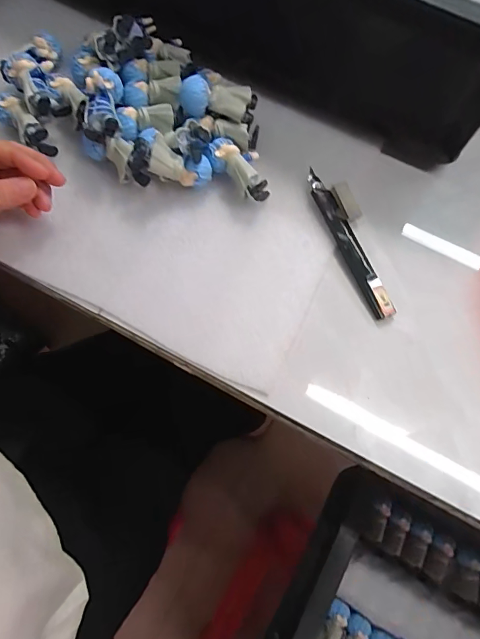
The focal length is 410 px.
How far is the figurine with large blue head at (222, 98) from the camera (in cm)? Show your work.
Edge pixels: (178, 94), (256, 101)
Actual span: about 6.4 cm
Span in pixels = sqrt((256 - 178)^2 + (101 - 94)^2) = 78 px
Distance = focal length * actual span / span in pixels = 410 * 6.4 / 78 = 33.6 cm
